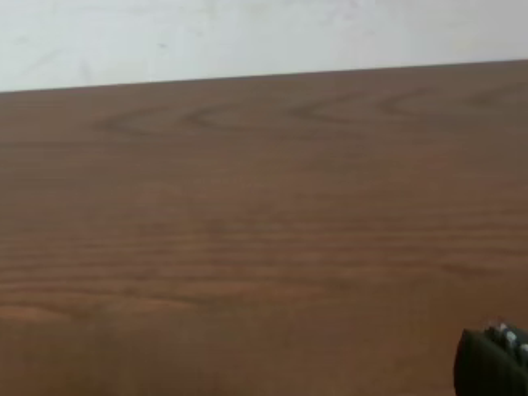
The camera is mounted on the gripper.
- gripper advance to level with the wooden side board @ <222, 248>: 23 centimetres
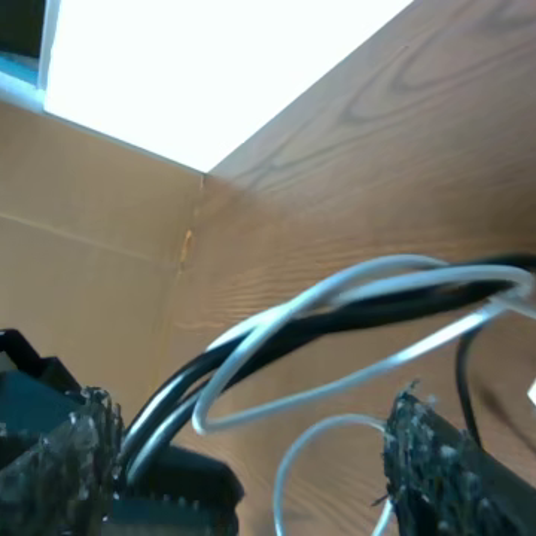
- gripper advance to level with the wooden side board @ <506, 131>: 29 centimetres
